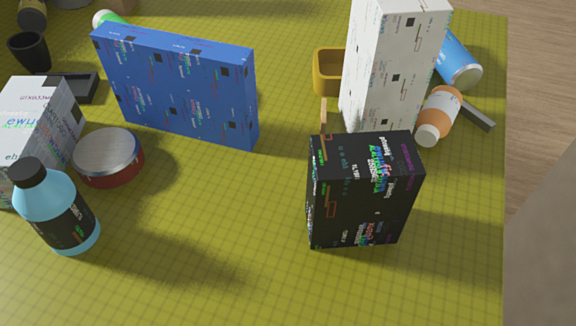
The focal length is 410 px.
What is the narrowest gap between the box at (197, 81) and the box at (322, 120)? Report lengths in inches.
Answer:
3.4
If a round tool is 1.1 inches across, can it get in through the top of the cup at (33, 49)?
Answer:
yes
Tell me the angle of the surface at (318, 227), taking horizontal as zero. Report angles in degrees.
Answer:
90
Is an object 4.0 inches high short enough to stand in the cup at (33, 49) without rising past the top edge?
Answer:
no
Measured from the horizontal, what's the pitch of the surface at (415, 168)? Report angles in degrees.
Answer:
0
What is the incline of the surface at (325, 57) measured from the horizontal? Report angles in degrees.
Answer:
90
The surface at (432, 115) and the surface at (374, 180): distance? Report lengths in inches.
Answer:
8.8
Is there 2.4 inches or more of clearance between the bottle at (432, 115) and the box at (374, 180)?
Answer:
yes
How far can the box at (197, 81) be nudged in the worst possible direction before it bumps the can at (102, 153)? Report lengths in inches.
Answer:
1.4
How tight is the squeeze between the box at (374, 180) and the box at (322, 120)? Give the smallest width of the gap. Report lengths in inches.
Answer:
4.8
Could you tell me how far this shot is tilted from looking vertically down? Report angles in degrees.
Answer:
40
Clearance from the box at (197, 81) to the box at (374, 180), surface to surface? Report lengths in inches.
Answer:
4.6
